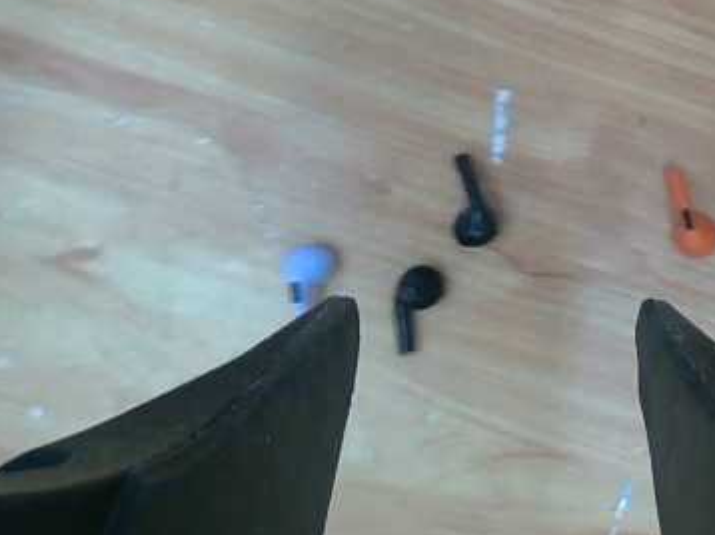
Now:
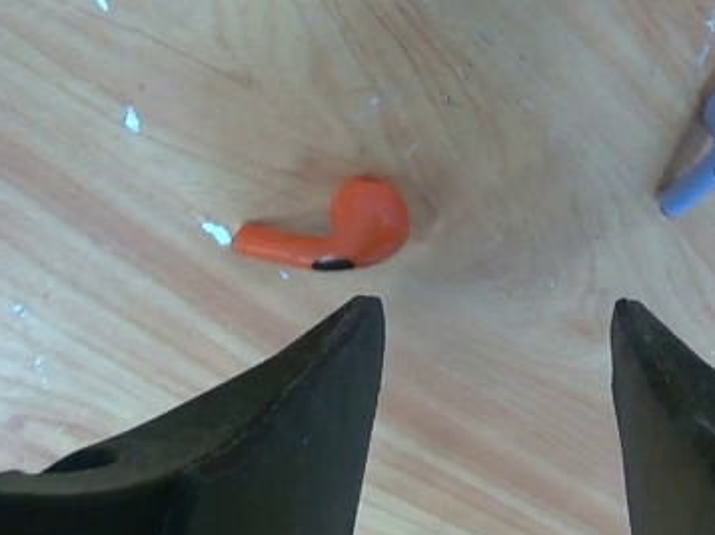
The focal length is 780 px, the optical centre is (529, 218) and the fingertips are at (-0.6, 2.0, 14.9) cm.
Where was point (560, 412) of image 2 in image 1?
[369, 504]
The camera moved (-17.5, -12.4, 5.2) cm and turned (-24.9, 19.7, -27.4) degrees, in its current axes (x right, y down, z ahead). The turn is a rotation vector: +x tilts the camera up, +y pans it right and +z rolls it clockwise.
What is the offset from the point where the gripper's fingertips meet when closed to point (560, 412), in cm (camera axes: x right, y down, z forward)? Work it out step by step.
Match in image 1: (369, 504)
Lens distortion: small
Without the rotation = (369, 504) rotated by (24.9, -19.7, 27.4) degrees = (25, -8)
Disparity in x = 25 − 560 = -535 px
Pixels from centre = 25 − 529 = -504 px
Depth = (focal length × move right − pixels from centre × move ahead) / disparity = (780 × (-17.5) − (-504) × 5.2) / (-535) = (-13650 − (-2620.8)) / (-535) = -11029.2 / (-535) = 20.6 cm
Right of the camera = (x − centre x) × depth / focal length = (560 − 529) × 20.6 / 780 = 0.8 cm
Down from the camera = (y − centre y) × depth / focal length = (412 − 218) × 20.6 / 780 = 5.1 cm
Offset = (right, down, depth) − fingertips = (0.8, 5.1, 20.6) − (-0.6, 2.0, 14.9) = (1.4, 3.1, 5.7) cm
Between the fingers? no
